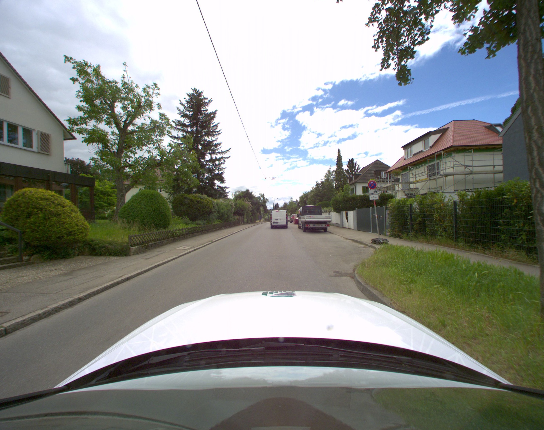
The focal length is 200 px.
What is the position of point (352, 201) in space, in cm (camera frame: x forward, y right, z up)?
(1974, 742, 113)

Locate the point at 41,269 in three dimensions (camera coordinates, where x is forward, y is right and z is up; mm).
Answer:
(5597, -6448, -1510)

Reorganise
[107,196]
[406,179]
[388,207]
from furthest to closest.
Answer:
[107,196], [406,179], [388,207]

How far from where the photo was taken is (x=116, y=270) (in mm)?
5594

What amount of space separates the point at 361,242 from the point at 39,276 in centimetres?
1121

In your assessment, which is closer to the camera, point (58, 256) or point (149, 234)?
point (58, 256)

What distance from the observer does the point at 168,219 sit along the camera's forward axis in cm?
1168

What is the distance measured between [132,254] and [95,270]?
222cm

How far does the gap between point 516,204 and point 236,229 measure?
60.4 ft

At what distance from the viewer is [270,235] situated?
14.0 metres

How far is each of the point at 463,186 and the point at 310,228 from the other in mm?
14712

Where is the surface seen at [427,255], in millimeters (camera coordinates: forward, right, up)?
(4223, 3145, -850)

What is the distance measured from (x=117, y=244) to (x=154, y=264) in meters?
2.80

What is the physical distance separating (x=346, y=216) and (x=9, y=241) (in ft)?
63.5

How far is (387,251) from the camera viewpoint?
5.00 meters

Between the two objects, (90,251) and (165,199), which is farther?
(165,199)

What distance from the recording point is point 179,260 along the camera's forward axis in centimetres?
708

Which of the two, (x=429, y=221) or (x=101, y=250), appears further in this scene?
(x=429, y=221)

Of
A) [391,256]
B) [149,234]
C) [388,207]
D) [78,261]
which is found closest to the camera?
[391,256]

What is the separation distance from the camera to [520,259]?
16.5 ft

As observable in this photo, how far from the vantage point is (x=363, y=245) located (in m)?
9.58

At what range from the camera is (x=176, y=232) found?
38.1 feet

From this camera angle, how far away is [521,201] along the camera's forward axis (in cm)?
510
